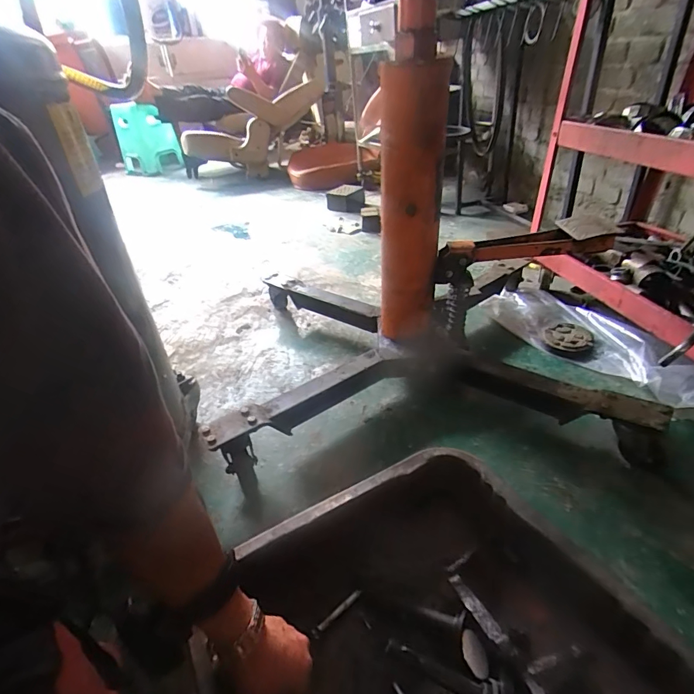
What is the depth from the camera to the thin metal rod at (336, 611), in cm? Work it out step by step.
Edges: (312, 636), (361, 591)
Actual size across the line of sight ≈ 8.7 cm
Apparent size = sqrt((361 - 312)^2 + (636 - 591)^2) = 67 px
Focal length ≈ 420 px
Distance from the camera = focal length * actual size / apparent size = 420 * 8.7 / 67 = 54.5 cm
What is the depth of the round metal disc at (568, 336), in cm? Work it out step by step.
Edges: (542, 335), (594, 340)
Actual size across the line of sight ≈ 12.4 cm
Apparent size = sqrt((594 - 542)^2 + (340 - 335)^2) = 52 px
Distance from the camera = focal length * actual size / apparent size = 420 * 12.4 / 52 = 100.2 cm
